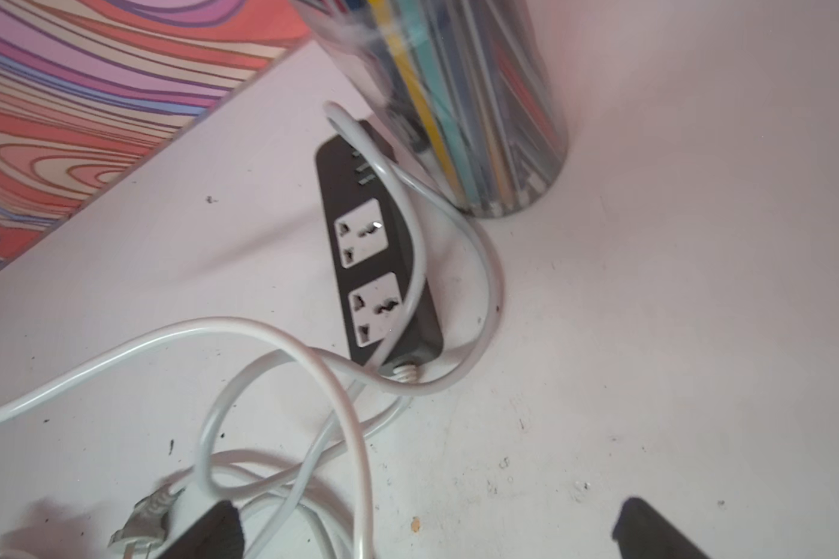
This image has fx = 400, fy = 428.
Q: Is the gap between the fingertips and the black power strip located at (376, 245) smaller than 0.4 meters? Write 1 for yes and 0 for no.
A: 1
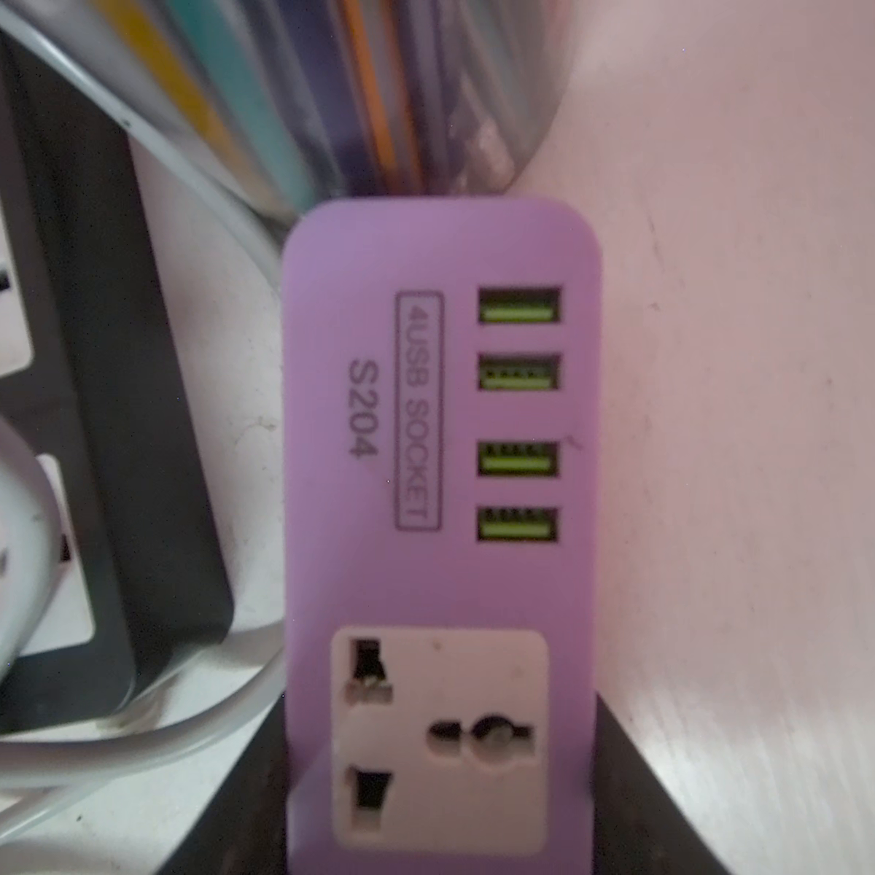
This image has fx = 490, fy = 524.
Q: Is the gap between the fingertips and the purple strip located at (440, 455) smaller than 0.028 meters? Write 1 for yes and 0 for no.
A: 0
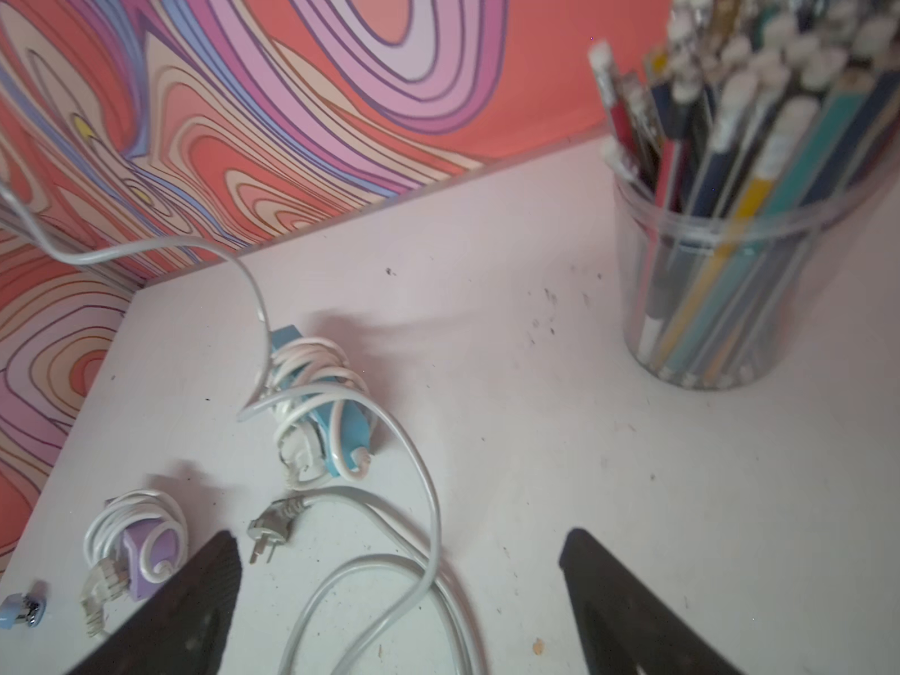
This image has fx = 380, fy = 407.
Q: Is the gap between the fingertips and the pencil cup located at (724, 262) smaller than 0.13 meters? Write 1 for yes and 0 for no.
A: 0
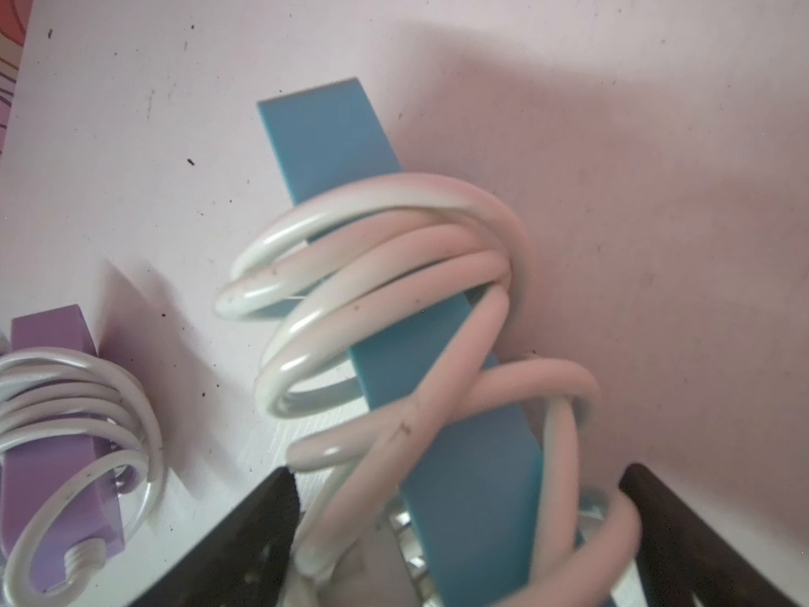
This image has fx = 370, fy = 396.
Q: Is the gap between the fingertips and the flat blue plastic power strip located at (335, 137) smaller than 0.04 meters? Write 1 for yes and 0 for no.
A: 0
